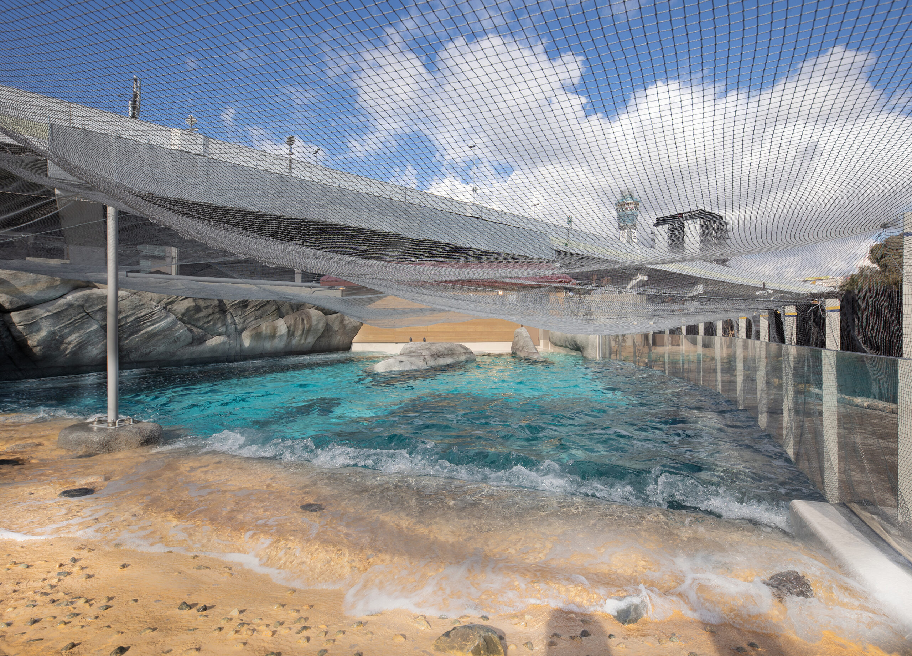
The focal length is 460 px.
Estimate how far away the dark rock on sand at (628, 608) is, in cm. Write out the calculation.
Edges: (604, 611), (647, 605)
True size ≈ 16.4 cm
Apparent size = √((647 - 604)² + (611 - 605)²) = 43 px
Distance from the camera = focal length × true size / apparent size = 460 × 16.4 / 43 = 175.4 cm
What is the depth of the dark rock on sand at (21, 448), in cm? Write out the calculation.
Edges: (3, 452), (42, 443)
True size ≈ 31.7 cm
Apparent size = √((42 - 3)² + (452 - 443)²) = 40 px
Distance from the camera = focal length × true size / apparent size = 460 × 31.7 / 40 = 364.6 cm
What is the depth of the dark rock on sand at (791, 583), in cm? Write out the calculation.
Edges: (763, 583), (808, 580)
True size ≈ 18.2 cm
Apparent size = √((808 - 763)² + (583 - 580)²) = 45 px
Distance from the camera = focal length × true size / apparent size = 460 × 18.2 / 45 = 186.0 cm
